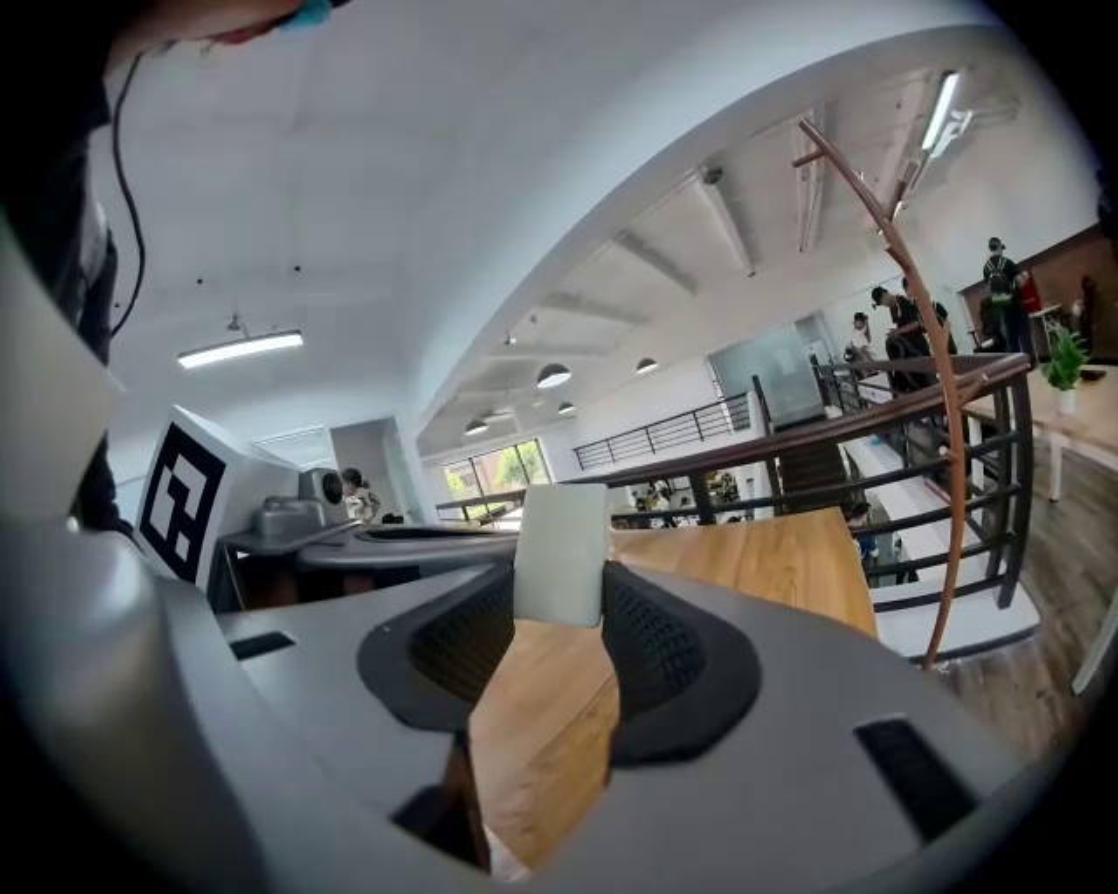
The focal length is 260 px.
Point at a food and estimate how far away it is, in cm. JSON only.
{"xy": [565, 552], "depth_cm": 10.0}
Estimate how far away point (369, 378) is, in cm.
289.3
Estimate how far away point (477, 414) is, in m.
5.918
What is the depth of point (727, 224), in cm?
273.8
